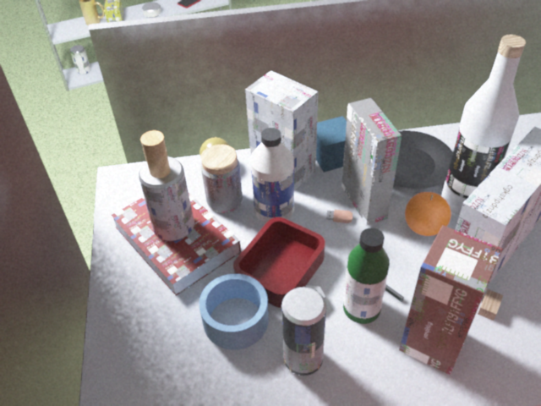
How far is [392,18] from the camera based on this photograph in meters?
1.279

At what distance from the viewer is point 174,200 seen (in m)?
0.827

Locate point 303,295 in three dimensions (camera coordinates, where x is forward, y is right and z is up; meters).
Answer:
(0.691, 0.040, -0.111)

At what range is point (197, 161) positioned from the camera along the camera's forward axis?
1.059 m

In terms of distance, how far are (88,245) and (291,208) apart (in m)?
1.271

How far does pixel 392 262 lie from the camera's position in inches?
34.92

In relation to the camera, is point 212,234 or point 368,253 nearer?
point 368,253

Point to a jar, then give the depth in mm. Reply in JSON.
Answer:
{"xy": [221, 178], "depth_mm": 904}

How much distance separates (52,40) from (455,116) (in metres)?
1.791

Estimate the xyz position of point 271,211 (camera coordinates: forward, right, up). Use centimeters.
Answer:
(92.7, 0.2, -1.3)

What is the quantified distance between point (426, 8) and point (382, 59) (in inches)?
5.78

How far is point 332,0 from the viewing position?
1243mm

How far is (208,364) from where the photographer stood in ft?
2.556

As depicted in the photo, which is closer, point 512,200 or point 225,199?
point 512,200

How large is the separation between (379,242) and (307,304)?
0.389ft

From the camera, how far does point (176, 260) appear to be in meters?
0.865

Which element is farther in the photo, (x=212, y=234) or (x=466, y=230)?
(x=212, y=234)

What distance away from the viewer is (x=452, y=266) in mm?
645
